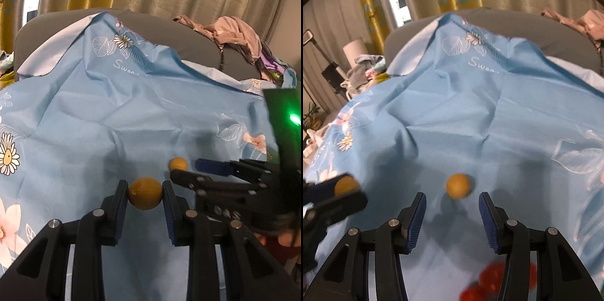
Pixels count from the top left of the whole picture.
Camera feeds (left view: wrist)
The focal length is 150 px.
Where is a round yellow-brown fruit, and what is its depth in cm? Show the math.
Position in the image: (145, 193)
Endpoints: (145, 177), (145, 210)
Size in pixels = 210 - 177 = 33 px
Actual size ≈ 2.5 cm
Distance = focal length · actual size / size in pixels = 150 · 2.5 / 33 = 11.4 cm
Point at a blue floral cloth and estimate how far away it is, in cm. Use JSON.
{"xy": [97, 110], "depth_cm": 25.6}
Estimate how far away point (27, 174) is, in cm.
14.9
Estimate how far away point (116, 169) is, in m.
0.163
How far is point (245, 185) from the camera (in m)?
0.107
